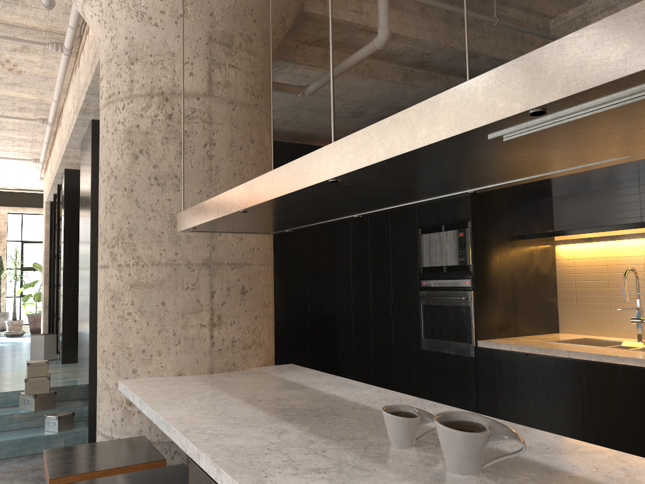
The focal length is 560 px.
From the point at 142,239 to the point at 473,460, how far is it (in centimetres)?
224

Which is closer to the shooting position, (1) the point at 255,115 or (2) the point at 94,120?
(1) the point at 255,115

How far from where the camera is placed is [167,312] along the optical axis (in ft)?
9.91

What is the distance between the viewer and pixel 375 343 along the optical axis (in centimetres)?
569

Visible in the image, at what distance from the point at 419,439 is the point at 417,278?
11.5ft

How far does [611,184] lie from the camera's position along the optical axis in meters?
4.44

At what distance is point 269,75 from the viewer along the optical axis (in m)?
3.64

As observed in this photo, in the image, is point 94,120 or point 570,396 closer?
point 570,396

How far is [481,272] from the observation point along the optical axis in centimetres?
456

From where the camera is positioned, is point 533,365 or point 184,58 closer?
point 184,58

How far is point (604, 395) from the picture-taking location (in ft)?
11.4

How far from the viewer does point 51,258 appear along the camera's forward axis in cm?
1018

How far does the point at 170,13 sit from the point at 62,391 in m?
4.12

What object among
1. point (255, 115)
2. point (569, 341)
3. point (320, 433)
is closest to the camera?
point (320, 433)

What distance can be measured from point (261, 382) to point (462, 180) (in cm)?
166

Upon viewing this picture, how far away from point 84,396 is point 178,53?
368cm

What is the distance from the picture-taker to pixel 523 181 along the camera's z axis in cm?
152

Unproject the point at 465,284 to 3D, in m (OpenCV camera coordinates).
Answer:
(1.17, 0.35, 4.57)

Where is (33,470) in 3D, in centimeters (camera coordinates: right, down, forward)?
(-229, 181, 443)

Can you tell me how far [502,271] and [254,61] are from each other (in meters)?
2.67

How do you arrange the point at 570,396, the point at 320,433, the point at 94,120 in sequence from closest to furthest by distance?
the point at 320,433 < the point at 570,396 < the point at 94,120

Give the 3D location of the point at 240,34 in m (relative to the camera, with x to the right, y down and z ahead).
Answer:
(-0.48, -1.23, 3.31)

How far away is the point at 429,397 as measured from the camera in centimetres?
493
